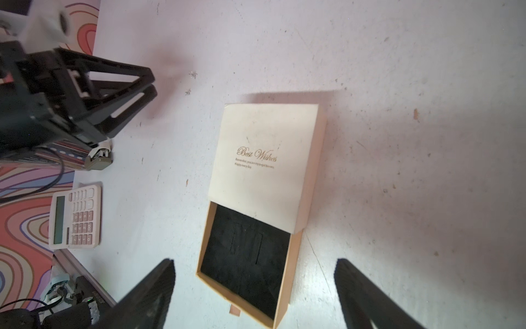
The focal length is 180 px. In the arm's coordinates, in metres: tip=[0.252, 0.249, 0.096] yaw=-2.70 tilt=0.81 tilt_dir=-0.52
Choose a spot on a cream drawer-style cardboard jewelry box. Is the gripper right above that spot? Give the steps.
Cream drawer-style cardboard jewelry box: at (271, 136)
Going straight down, the gripper lands at: (301, 241)
Error right in the picture ≈ -0.015 m
Error up in the picture ≈ 0.082 m
Picture right, in the arm's axes = (cos(yaw), sin(yaw)) = (cos(-2.70), sin(-2.70)) = (-0.904, -0.427)
Picture up, in the arm's axes = (-sin(yaw), cos(yaw)) = (0.427, -0.904)
Move = error right · picture right + error up · picture up = -0.015 · (-0.904, -0.427) + 0.082 · (0.427, -0.904) = (0.049, -0.068) m
Goal = tip + move = (0.252, 0.249) + (0.049, -0.068) = (0.301, 0.181) m
Length of the move = √(0.049² + (-0.068)²) = 0.084 m
Lined up (within 0.02 m)? 0.084 ≥ 0.02, so no
